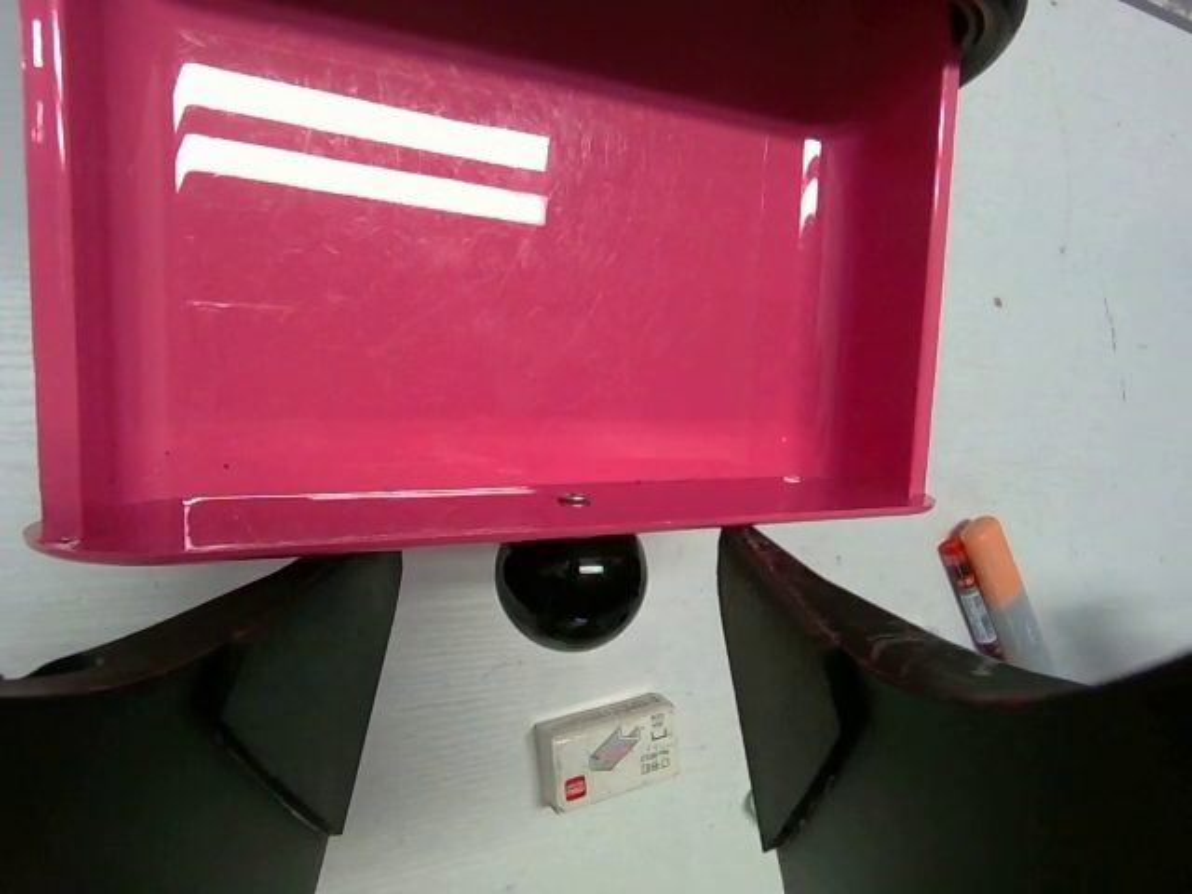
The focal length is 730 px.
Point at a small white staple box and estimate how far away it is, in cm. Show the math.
Position in the image: (615, 749)
Edges: (539, 770), (676, 734)
Apparent size = √((676 - 539)² + (770 - 734)²) = 142 px
Actual size ≈ 5.6 cm
Depth = focal length · actual size / apparent size = 730 · 5.6 / 142 = 28.8 cm
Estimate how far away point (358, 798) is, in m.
0.25
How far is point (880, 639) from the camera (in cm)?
8.5
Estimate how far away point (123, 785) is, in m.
0.06
